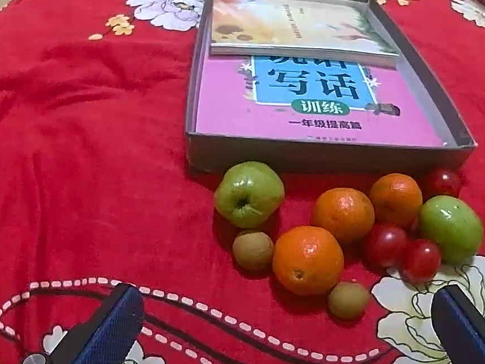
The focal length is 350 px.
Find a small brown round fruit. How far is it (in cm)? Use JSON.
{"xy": [253, 248], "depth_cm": 20.0}
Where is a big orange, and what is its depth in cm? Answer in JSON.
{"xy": [309, 260], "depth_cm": 18.5}
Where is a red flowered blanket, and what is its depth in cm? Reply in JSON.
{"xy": [38, 185], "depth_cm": 19.8}
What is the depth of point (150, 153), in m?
0.237
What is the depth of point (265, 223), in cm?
22.4
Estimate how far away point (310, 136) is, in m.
0.270
